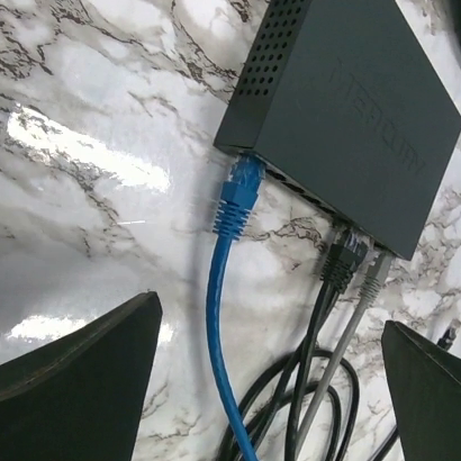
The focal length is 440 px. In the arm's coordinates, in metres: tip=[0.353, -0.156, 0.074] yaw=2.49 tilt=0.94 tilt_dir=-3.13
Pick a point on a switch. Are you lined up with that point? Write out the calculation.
Switch: pixel (350, 101)
Spot straight below the gripper: (170, 287)
Gap right in the image ≈ 0.084 m
Gap up in the image ≈ 0.074 m
Image right, in the arm's axes = (cos(yaw), sin(yaw)) = (cos(2.49), sin(2.49)) = (-0.795, 0.606)
Image up, in the arm's axes = (-sin(yaw), cos(yaw)) = (-0.606, -0.795)
Move = gap right × image right + gap up × image up = 0.084 × (-0.795, 0.606) + 0.074 × (-0.606, -0.795) = (-0.112, -0.008) m
Goal = tip + move = (0.353, -0.156) + (-0.112, -0.008) = (0.241, -0.164) m
Distance to move = √((-0.112)² + (-0.008)²) = 0.112 m
Lined up (within 0.02 m)? 0.112 ≥ 0.02, so no
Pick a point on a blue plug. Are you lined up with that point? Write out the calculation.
Blue plug: pixel (235, 198)
Spot straight below the gripper: (170, 287)
Gap right in the image ≈ 0.022 m
Gap up in the image ≈ 0.037 m
Image right, in the arm's axes = (cos(yaw), sin(yaw)) = (cos(2.49), sin(2.49)) = (-0.795, 0.606)
Image up, in the arm's axes = (-sin(yaw), cos(yaw)) = (-0.606, -0.795)
Move = gap right × image right + gap up × image up = 0.022 × (-0.795, 0.606) + 0.037 × (-0.606, -0.795) = (-0.040, -0.016) m
Goal = tip + move = (0.353, -0.156) + (-0.040, -0.016) = (0.313, -0.172) m
Distance to move = √((-0.040)² + (-0.016)²) = 0.043 m
Lined up (within 0.02 m)? 0.043 ≥ 0.02, so no
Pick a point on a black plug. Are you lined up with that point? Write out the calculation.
Black plug: pixel (343, 256)
Spot straight below the gripper: (170, 287)
Gap right in the image ≈ 0.099 m
Gap up in the image ≈ -0.006 m (measured in the arm's xy plane; from this camera angle, the point appears above the landing spot)
Image right, in the arm's axes = (cos(yaw), sin(yaw)) = (cos(2.49), sin(2.49)) = (-0.795, 0.606)
Image up, in the arm's axes = (-sin(yaw), cos(yaw)) = (-0.606, -0.795)
Move = gap right × image right + gap up × image up = 0.099 × (-0.795, 0.606) + (-0.006) × (-0.606, -0.795) = (-0.075, 0.065) m
Goal = tip + move = (0.353, -0.156) + (-0.075, 0.065) = (0.278, -0.091) m
Distance to move = √((-0.075)² + 0.065²) = 0.099 m
Lined up (within 0.02 m)? 0.099 ≥ 0.02, so no
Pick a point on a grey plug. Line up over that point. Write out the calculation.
Grey plug: pixel (373, 270)
Spot straight below the gripper: (170, 287)
Gap right in the image ≈ 0.138 m
Gap up in the image ≈ -0.026 m (measured in the arm's xy plane; from this camera angle, the point appears above the landing spot)
Image right, in the arm's axes = (cos(yaw), sin(yaw)) = (cos(2.49), sin(2.49)) = (-0.795, 0.606)
Image up, in the arm's axes = (-sin(yaw), cos(yaw)) = (-0.606, -0.795)
Move = gap right × image right + gap up × image up = 0.138 × (-0.795, 0.606) + (-0.026) × (-0.606, -0.795) = (-0.094, 0.104) m
Goal = tip + move = (0.353, -0.156) + (-0.094, 0.104) = (0.259, -0.052) m
Distance to move = √((-0.094)² + 0.104²) = 0.140 m
Lined up already (within 0.02 m)? 0.140 ≥ 0.02, so no
